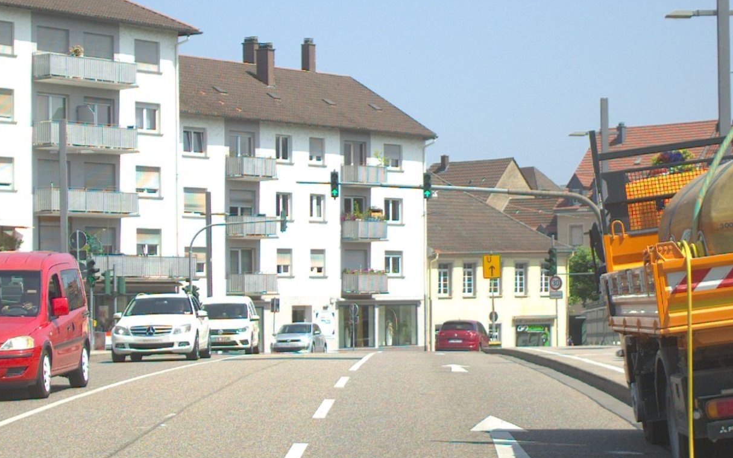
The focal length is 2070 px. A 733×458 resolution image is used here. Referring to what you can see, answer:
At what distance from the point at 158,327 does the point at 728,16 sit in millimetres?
13390

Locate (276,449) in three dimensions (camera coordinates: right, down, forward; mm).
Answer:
(-710, 1731, 16237)

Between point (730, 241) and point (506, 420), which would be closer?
point (730, 241)

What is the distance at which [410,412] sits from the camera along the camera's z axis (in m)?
20.8

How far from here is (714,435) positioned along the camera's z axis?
13090mm

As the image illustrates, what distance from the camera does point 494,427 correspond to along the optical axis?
18.7m

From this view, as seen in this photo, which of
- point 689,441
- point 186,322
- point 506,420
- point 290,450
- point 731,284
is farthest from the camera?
point 186,322

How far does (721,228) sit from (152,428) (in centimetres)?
671

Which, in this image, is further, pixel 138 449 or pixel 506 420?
pixel 506 420

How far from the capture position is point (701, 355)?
44.2 ft

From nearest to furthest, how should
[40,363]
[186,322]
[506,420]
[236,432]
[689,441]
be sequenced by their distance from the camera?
[689,441] → [236,432] → [506,420] → [40,363] → [186,322]

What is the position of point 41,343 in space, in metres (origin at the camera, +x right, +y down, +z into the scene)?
(-3.76, 1.31, 23.79)

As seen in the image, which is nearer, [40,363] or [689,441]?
[689,441]

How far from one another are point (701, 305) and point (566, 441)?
4605 mm

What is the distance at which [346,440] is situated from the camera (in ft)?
56.4

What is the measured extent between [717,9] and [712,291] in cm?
2506

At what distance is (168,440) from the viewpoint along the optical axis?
17075mm

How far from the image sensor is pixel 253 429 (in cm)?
1826

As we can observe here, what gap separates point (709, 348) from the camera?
43.6 ft

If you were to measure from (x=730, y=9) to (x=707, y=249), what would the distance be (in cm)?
2438

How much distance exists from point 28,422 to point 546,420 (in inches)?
195

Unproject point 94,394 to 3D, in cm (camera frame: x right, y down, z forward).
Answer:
(-314, 189, 2375)

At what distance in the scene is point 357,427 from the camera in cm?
1870
